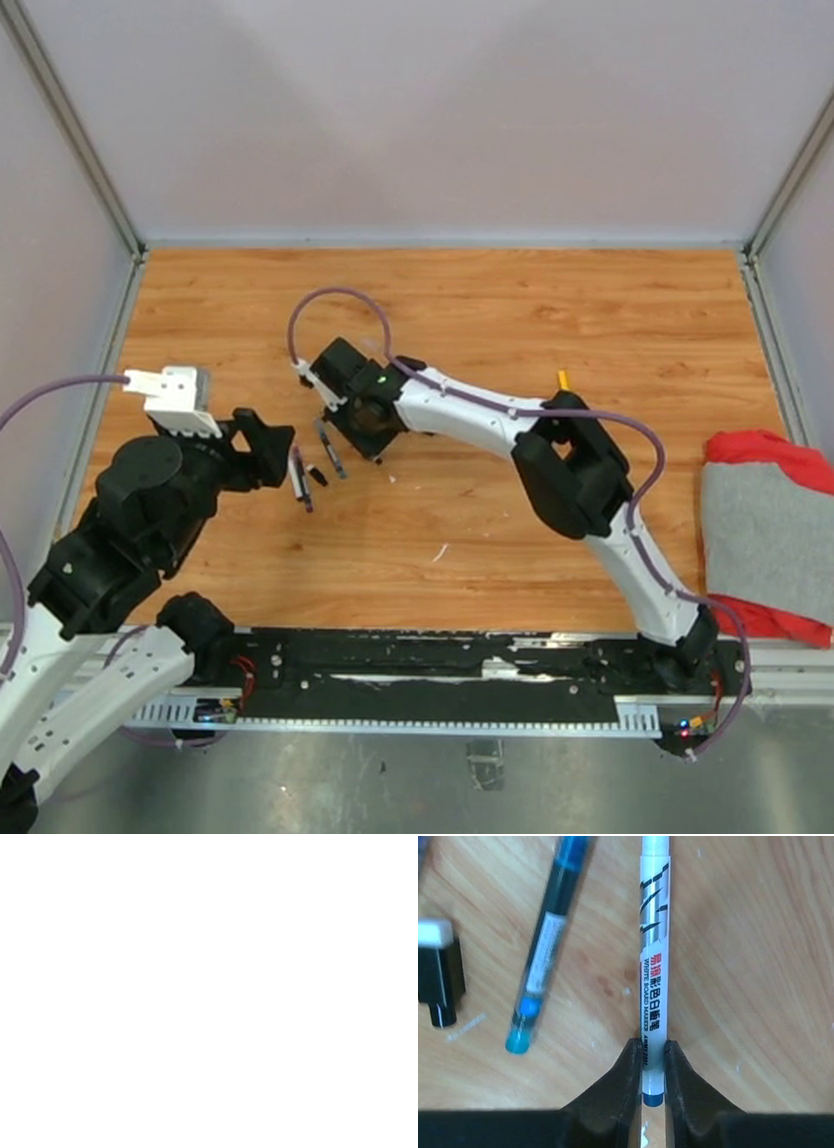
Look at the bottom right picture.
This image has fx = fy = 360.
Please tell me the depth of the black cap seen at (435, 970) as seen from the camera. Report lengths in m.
Somewhere near 0.134 m.

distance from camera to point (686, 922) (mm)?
Roughly 130 mm.

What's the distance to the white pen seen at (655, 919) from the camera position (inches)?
4.8 in or so.

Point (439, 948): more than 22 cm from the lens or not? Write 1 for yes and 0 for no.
0

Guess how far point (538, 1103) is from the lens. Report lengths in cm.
Point (538, 1103) sits about 16.9 cm away.

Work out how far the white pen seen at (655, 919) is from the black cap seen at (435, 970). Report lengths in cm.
That's roughly 8.0 cm.

